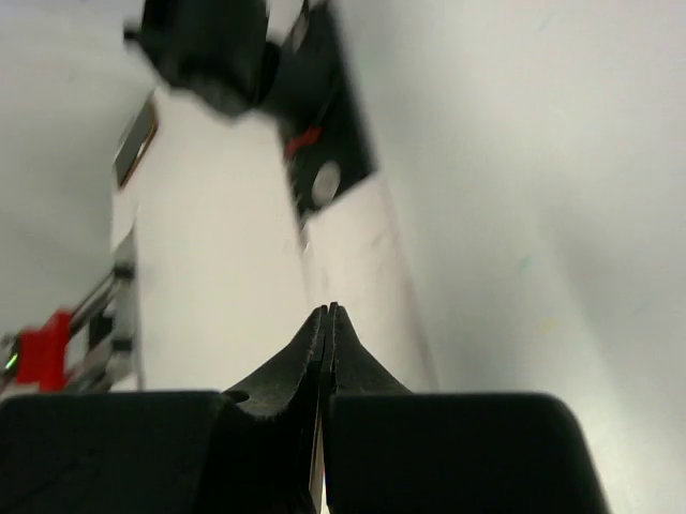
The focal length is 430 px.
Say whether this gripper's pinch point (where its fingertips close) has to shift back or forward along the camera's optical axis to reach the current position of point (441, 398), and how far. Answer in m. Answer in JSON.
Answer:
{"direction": "back", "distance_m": 0.116}

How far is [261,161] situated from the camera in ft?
1.464

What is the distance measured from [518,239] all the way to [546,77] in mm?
92

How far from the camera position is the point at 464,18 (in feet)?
0.918

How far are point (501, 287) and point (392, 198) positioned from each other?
0.104 meters

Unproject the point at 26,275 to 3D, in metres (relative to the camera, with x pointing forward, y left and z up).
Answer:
(0.925, 0.704, -0.034)

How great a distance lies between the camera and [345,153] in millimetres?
344

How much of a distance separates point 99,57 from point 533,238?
0.744 m

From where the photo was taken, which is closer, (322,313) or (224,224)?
(322,313)

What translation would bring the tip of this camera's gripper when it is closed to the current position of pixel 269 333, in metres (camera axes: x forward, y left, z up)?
(0.243, 0.065, -0.049)

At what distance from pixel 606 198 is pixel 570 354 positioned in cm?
7.8

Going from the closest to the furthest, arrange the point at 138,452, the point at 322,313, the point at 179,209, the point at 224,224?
the point at 138,452
the point at 322,313
the point at 224,224
the point at 179,209

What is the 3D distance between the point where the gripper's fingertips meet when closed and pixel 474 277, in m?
0.130

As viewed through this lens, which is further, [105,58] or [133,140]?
[133,140]

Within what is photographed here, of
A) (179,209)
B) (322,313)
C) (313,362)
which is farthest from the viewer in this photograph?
(179,209)

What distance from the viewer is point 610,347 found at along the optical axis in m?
0.194

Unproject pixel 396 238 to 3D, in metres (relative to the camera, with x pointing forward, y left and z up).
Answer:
(0.298, -0.036, 0.015)

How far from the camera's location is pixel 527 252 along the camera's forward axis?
22.8 centimetres

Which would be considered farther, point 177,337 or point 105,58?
point 105,58

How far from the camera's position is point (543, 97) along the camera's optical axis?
0.765 ft

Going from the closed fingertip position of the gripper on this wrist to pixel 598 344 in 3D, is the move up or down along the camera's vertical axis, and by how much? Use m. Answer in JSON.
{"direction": "down", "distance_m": 0.021}

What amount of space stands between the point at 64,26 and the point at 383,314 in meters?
0.680

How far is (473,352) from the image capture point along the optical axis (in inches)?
9.58

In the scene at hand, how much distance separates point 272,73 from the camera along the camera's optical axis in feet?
1.024

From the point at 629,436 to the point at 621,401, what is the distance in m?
0.015

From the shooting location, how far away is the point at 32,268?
92.0 cm

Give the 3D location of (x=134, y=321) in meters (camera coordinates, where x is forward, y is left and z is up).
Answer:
(0.657, 0.329, -0.096)
